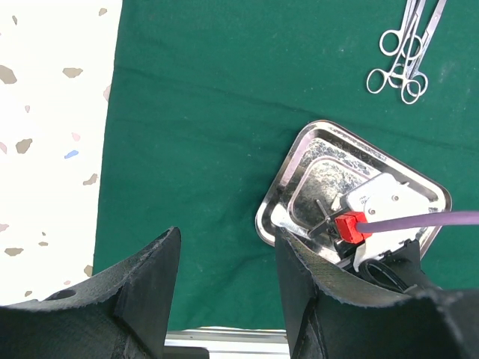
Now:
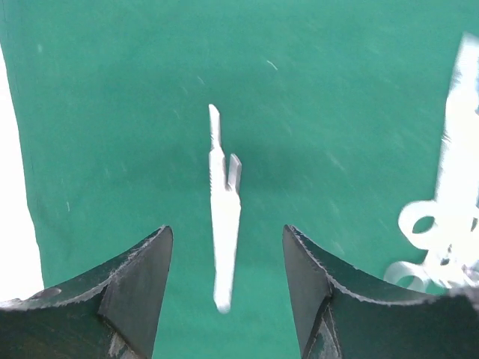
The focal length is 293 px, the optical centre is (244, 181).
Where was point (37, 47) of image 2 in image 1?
out of view
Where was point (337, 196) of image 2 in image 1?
[348, 14]
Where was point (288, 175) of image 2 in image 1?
out of view
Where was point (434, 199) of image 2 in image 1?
[399, 29]
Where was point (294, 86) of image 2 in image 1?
out of view
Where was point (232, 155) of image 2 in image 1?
out of view
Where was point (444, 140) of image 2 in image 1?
out of view
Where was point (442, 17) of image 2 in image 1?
out of view
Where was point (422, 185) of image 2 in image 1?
[394, 18]
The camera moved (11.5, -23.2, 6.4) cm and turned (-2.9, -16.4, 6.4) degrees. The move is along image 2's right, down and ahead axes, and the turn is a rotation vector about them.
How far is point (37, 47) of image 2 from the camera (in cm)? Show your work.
In image 1: out of view, so can't triangulate
Depth ≈ 20.4 cm
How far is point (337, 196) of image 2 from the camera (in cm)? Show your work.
In image 1: (348, 14)
Lens distortion: small
With the camera's turn undone = (348, 14) rotated by (2.9, 16.4, -6.4) degrees = (436, -53)
Parallax in y = -53 − 196 = -249 px
Pixels from centre = -53 − 181 = -234 px
Depth = (focal length × move down − pixels from centre × move ahead) / parallax = (293 × (-23.2) − (-234) × 6.4) / (-249) = (-6797.6 − (-1497.6)) / (-249) = -5300 / (-249) = 21.3 cm
